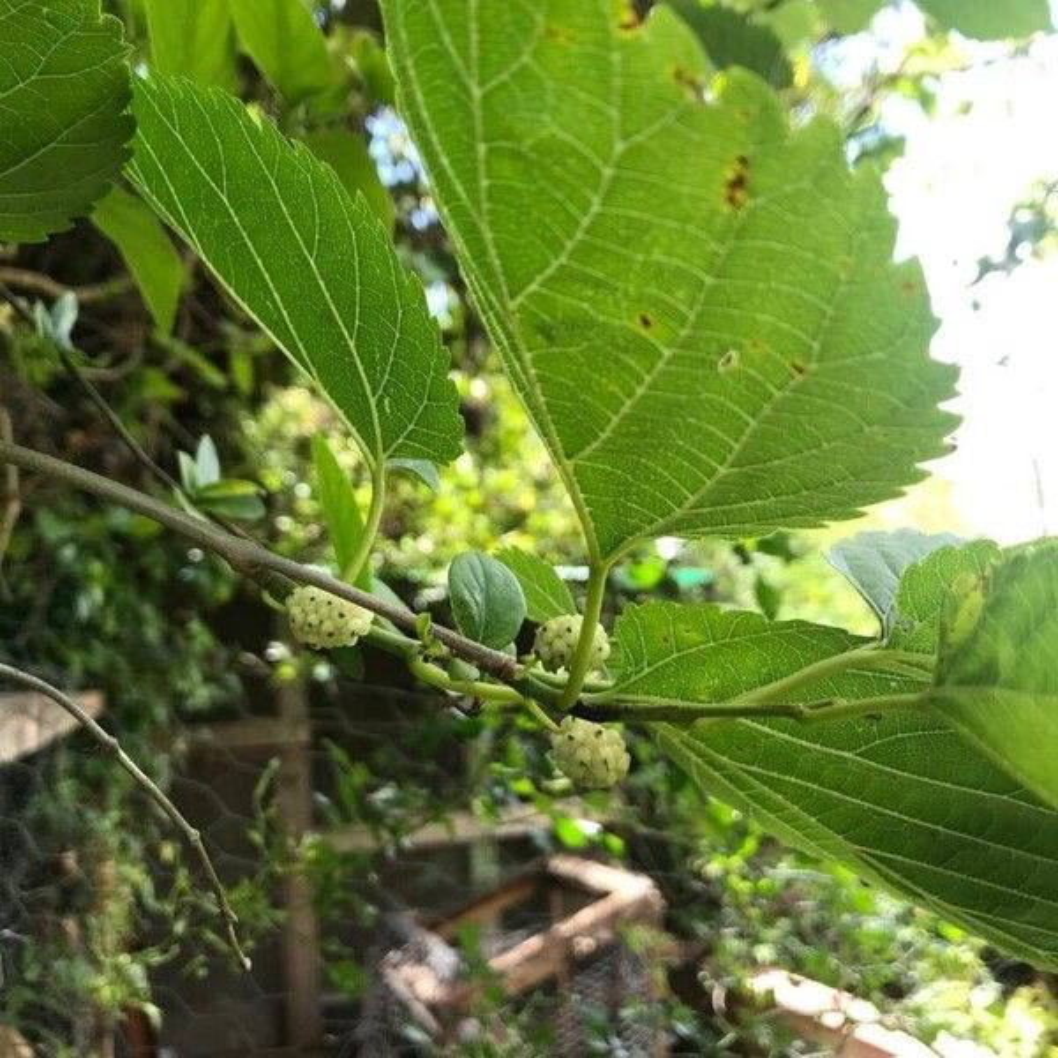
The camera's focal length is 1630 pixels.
I'm wondering how far the green plant stem at pixel 743,711 is from the green leaf at pixel 298,265.
It's about 4 inches.

What's the depth of the green plant stem at pixel 743,711 in this frame?
Approximately 10 inches.

